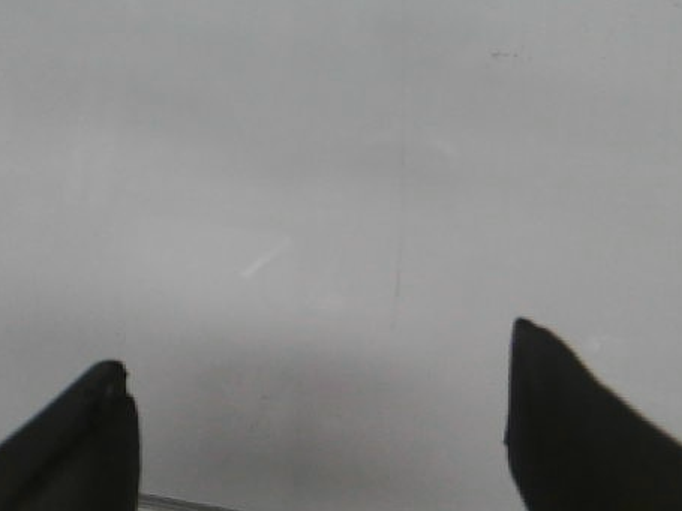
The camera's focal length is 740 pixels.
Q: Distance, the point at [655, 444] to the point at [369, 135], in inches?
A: approx. 7.6in
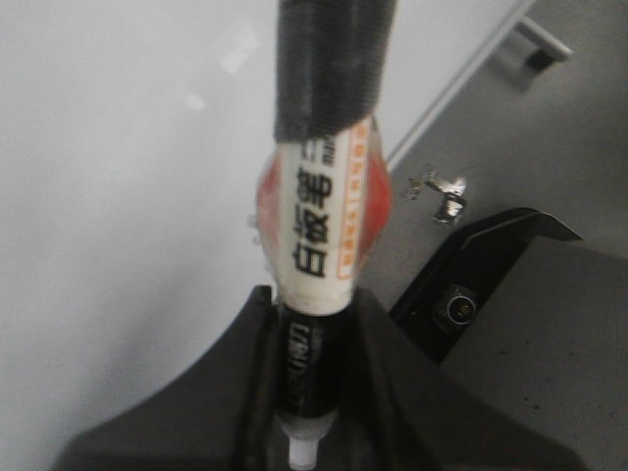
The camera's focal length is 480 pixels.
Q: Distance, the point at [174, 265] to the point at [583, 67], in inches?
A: approx. 46.0in
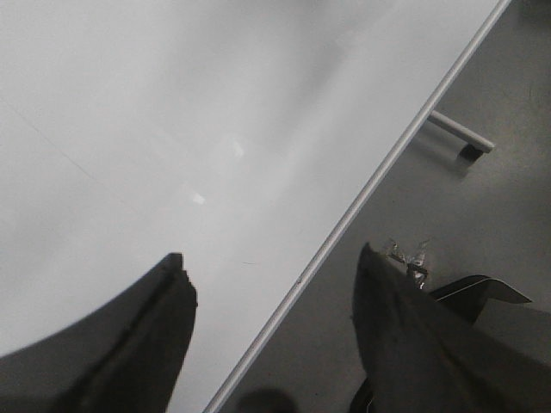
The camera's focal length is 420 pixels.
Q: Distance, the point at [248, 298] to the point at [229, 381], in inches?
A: approx. 3.3in
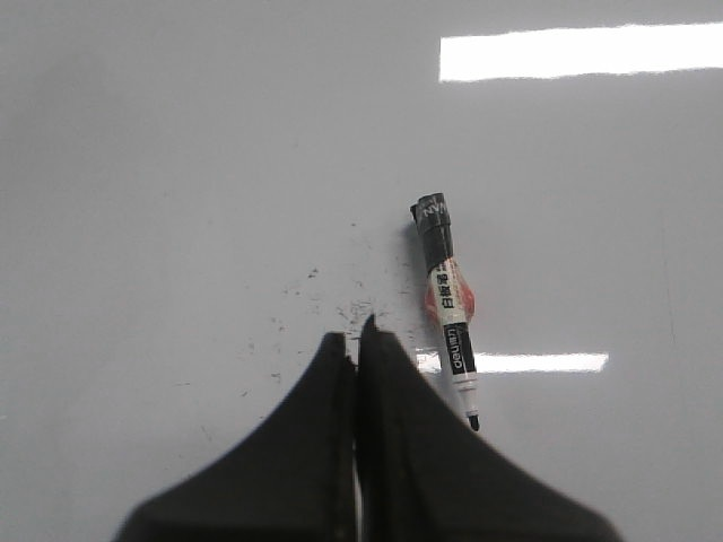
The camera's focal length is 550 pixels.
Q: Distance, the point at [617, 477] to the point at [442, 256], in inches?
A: approx. 6.2in
